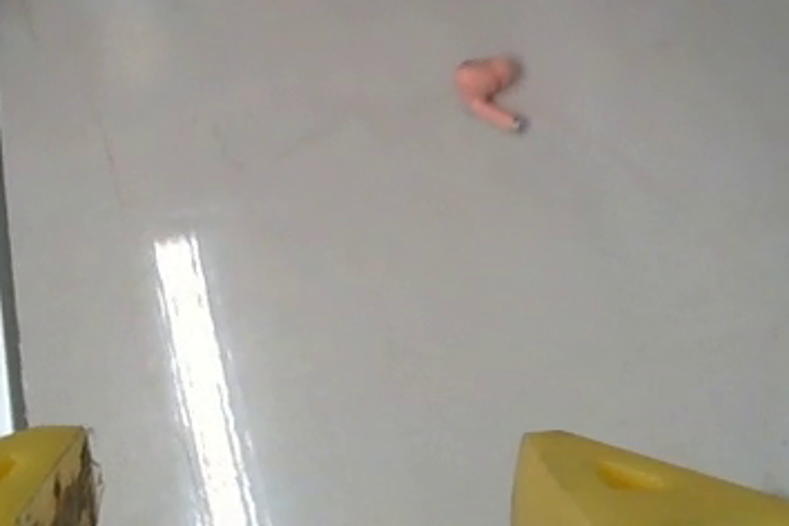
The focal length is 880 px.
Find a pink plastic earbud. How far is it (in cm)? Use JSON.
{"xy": [482, 79], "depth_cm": 32.9}
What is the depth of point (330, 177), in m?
0.344
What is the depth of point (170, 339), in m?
0.342
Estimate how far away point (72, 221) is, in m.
0.376
